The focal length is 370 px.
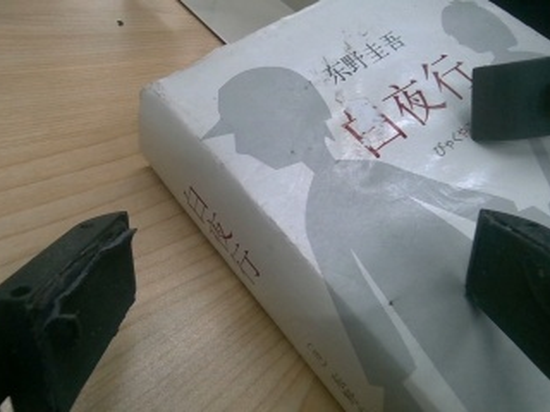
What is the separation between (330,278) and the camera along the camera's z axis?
0.101 meters

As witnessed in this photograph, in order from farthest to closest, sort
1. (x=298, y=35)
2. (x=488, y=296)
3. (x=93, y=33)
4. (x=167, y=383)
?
(x=93, y=33)
(x=298, y=35)
(x=167, y=383)
(x=488, y=296)

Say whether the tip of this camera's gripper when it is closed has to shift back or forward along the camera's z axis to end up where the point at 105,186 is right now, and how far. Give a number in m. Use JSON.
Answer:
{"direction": "forward", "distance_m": 0.028}

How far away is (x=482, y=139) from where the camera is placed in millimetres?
117

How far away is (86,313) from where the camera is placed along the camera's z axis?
0.068 m

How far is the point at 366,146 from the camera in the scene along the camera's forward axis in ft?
0.378

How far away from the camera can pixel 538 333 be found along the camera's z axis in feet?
0.238

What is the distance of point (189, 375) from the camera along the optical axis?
112 millimetres

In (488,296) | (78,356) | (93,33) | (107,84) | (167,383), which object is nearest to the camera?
(78,356)

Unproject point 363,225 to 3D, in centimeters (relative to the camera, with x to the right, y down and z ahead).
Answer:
(2.3, 0.5, 10.1)

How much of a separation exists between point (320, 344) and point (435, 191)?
5.6 centimetres

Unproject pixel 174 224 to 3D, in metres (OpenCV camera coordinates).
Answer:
(-0.039, 0.007, 0.142)

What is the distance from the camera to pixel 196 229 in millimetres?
143

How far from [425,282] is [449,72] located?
83 millimetres

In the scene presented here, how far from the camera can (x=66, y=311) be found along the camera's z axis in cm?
6.2

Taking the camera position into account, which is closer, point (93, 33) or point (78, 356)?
point (78, 356)

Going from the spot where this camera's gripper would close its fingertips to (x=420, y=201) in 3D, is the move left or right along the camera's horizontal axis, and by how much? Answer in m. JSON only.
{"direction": "right", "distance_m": 0.036}

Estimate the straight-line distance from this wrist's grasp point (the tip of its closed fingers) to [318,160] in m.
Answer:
0.025

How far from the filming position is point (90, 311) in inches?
2.72

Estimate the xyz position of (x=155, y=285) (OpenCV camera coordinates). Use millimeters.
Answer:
(-41, 27, 125)

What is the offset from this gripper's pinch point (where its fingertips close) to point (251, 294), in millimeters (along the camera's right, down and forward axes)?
(-13, 24, 21)

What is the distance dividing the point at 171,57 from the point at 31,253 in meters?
0.133

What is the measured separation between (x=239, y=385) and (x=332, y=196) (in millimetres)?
65

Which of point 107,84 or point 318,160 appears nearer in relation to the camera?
point 318,160

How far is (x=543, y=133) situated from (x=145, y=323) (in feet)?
0.433

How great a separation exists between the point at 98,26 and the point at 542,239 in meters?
0.224

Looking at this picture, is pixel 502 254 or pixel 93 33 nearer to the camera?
pixel 502 254
